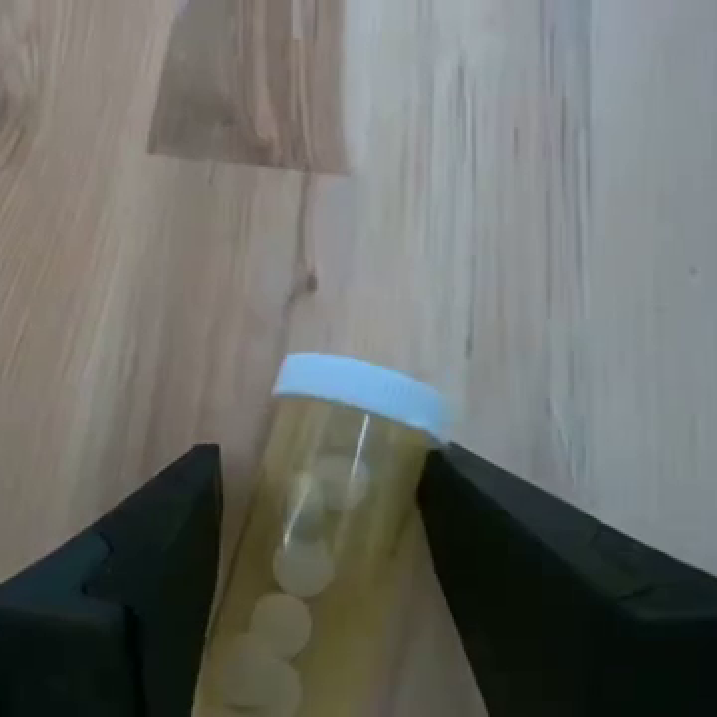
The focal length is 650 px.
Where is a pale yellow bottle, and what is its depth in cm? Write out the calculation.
Location: (297, 646)
Endpoints: (245, 529), (404, 567)
Size in pixels = √((404 − 245)² + (567 − 529)²) = 163 px
Real size ≈ 2.5 cm
Distance = focal length × real size / size in pixels = 650 × 2.5 / 163 = 10.0 cm
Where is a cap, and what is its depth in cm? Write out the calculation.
Location: (323, 377)
Endpoints: (281, 368), (445, 411)
Size in pixels = √((445 − 281)² + (411 − 368)²) = 170 px
Real size ≈ 2.6 cm
Distance = focal length × real size / size in pixels = 650 × 2.6 / 170 = 9.9 cm
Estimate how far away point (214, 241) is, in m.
0.112
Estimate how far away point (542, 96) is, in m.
0.118
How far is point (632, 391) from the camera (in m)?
0.105
